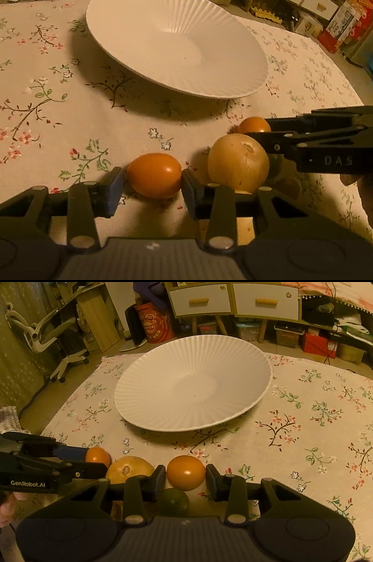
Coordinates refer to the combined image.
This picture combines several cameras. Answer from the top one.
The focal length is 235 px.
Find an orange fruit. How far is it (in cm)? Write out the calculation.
Location: (154, 175)
Endpoints: (154, 152), (154, 200)
Span in the image = 200 − 152 = 48 px
Actual span ≈ 3.2 cm
Distance from the camera = focal length × actual span ÷ span in the image = 235 × 3.2 ÷ 48 = 15.7 cm
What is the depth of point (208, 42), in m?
0.286
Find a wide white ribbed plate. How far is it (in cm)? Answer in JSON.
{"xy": [128, 8], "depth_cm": 26.4}
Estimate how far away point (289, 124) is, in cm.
20.5
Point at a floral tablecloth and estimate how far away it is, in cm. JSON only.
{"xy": [2, 81], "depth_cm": 18.2}
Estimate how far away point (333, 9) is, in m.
1.279
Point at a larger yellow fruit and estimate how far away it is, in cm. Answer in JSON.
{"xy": [238, 161], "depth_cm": 15.7}
